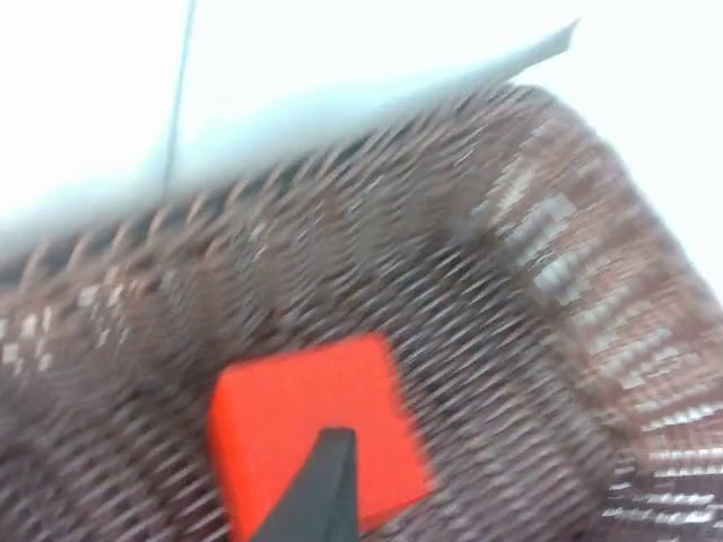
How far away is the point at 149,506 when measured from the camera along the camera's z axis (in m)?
0.222

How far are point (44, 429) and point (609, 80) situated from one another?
1.123 feet

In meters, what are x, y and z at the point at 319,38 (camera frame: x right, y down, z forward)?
(-0.019, -0.097, 0.275)

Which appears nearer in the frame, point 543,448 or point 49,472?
point 49,472

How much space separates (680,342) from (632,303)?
0.075 feet

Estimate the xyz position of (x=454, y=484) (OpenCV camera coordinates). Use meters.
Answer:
(0.033, 0.075, 0.260)

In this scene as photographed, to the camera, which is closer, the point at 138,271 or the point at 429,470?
the point at 138,271

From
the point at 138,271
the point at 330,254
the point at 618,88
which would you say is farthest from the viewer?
the point at 618,88

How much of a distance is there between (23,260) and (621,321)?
0.215 metres

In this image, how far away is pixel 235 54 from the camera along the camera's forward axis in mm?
252

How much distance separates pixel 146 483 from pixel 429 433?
4.08 inches

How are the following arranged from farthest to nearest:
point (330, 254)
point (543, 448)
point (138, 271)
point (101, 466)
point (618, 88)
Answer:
point (618, 88) → point (543, 448) → point (330, 254) → point (101, 466) → point (138, 271)

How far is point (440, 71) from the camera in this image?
356 millimetres

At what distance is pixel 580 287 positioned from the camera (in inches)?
11.24

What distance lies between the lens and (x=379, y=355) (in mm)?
206

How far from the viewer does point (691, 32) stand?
0.447 meters

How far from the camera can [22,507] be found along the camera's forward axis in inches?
8.32

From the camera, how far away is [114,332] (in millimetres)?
213

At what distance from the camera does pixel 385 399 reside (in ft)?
0.655

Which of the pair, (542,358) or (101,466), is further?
(542,358)

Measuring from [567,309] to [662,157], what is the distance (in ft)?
0.495

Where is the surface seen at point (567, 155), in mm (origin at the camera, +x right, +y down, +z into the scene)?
(79, -51, 273)
